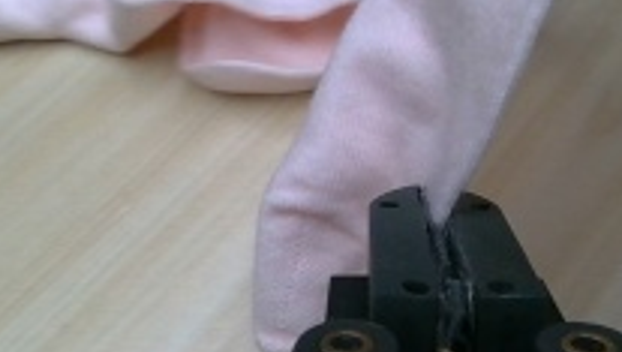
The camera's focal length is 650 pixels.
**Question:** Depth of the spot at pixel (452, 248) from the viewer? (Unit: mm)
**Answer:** 89 mm

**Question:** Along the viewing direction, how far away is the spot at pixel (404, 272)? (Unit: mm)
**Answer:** 81 mm

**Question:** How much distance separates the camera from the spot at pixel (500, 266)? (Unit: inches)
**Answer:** 3.1 in

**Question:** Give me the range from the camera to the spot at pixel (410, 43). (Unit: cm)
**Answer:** 10.1 cm

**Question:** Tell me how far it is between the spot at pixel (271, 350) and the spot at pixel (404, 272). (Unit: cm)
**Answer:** 5.0 cm

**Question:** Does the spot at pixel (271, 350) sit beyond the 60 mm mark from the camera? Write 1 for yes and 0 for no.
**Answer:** 1

